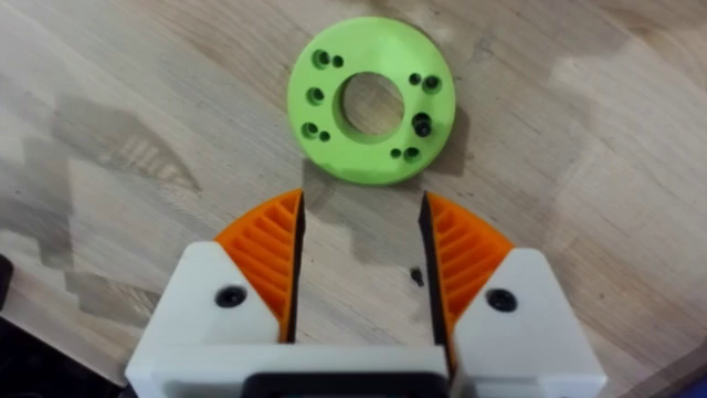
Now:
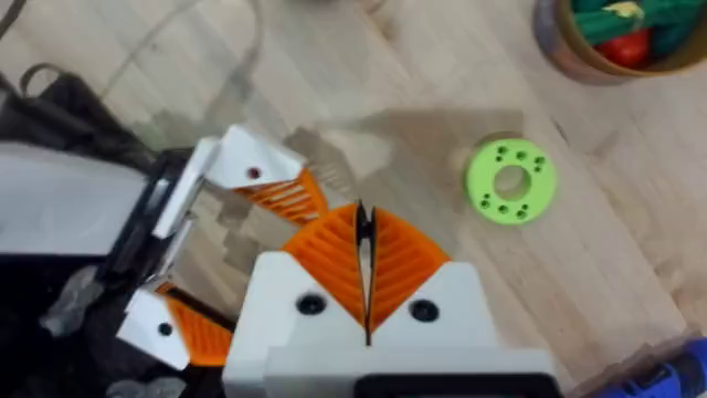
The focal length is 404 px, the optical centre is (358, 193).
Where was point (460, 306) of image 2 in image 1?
on the gripper
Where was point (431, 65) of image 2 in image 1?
out of view
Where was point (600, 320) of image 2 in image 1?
[681, 259]
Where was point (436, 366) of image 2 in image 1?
on the gripper
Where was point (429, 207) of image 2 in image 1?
[304, 161]
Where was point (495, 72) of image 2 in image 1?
out of view
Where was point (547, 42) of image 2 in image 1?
out of view
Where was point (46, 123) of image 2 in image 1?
out of view
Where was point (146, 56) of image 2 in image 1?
out of view
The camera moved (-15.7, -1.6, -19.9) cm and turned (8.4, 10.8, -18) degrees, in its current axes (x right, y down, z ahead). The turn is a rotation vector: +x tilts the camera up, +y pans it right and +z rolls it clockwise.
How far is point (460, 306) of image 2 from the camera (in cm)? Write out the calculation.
In image 1: it moves with the camera, so can't triangulate
Depth ≈ 13.7 cm
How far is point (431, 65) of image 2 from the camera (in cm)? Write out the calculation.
In image 1: out of view, so can't triangulate
Depth ≈ 41.5 cm
